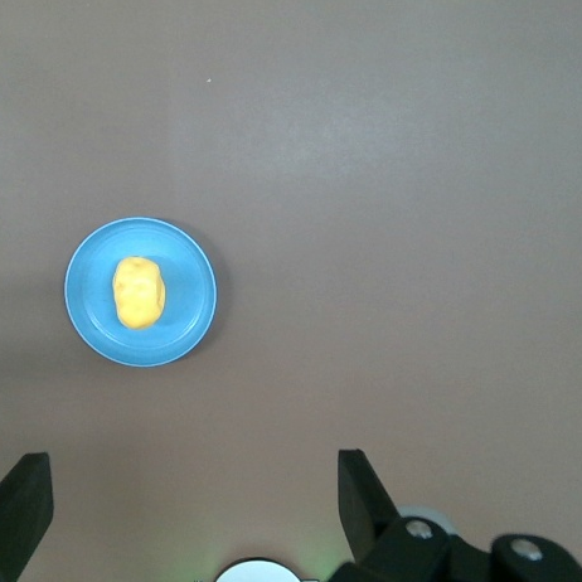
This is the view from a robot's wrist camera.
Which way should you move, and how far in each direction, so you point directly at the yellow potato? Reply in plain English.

Move 9.3 centimetres to the left and 0.3 centimetres up to align with the yellow potato.

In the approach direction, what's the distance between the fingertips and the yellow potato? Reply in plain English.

About 43.9 centimetres along the axis.

